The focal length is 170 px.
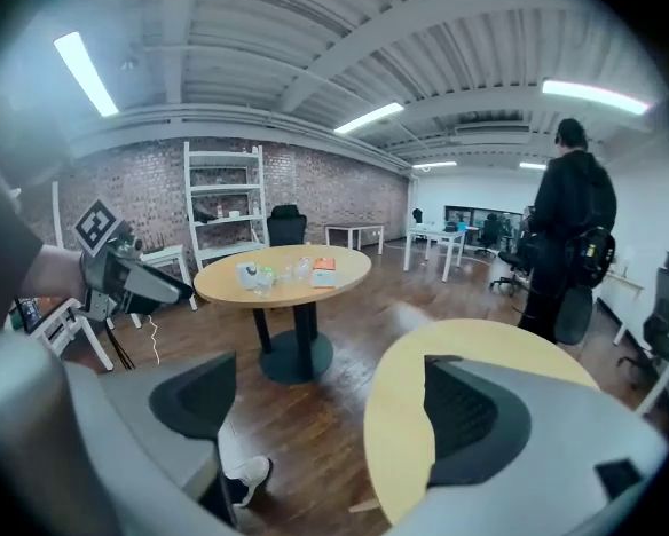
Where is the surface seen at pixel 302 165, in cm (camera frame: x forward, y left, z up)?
(313.2, 61.7, 205.5)

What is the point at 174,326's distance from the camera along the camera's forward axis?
1.379 m

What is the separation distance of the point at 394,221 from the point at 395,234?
0.460 meters

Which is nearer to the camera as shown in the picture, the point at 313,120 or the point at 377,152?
the point at 313,120

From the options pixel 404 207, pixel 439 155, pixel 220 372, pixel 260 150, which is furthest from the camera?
pixel 404 207

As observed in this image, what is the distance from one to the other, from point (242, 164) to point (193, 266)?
1776mm

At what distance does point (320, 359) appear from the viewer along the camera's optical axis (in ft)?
3.773

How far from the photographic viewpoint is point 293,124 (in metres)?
2.379

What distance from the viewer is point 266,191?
280.0 cm

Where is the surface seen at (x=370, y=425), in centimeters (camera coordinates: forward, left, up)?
(20.4, -5.7, -23.8)

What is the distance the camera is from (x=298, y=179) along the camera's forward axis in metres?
3.141

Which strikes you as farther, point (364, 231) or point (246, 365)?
point (364, 231)

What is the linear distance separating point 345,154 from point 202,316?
4.234 meters

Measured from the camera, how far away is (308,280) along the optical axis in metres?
0.698

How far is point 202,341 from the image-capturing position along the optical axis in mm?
1241

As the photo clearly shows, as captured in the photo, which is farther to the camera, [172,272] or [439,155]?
[439,155]

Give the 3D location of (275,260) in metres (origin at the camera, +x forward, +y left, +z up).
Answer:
(1.010, 0.358, 0.046)

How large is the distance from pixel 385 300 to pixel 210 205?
2867mm

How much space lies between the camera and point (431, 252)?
14.009 feet

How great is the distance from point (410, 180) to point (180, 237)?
272.36 inches

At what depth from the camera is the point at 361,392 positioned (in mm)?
906

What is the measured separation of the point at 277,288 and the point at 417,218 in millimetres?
5623

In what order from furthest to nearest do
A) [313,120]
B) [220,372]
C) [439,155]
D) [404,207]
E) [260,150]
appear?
1. [404,207]
2. [439,155]
3. [313,120]
4. [260,150]
5. [220,372]
